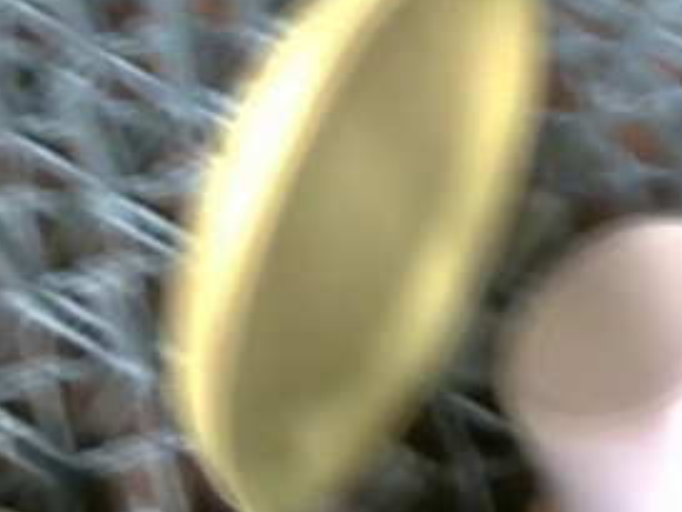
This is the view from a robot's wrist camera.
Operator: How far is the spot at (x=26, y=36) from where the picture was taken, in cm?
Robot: Close to 39.4 cm.
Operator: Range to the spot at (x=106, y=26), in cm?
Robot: Depth: 39.8 cm.
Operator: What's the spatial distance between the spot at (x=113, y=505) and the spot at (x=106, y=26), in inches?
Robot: Estimated: 8.7 in.
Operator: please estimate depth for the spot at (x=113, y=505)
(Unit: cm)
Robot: It's about 30.7 cm away.
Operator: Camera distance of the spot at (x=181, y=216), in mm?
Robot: Close to 354 mm.
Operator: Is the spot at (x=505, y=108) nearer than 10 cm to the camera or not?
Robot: no
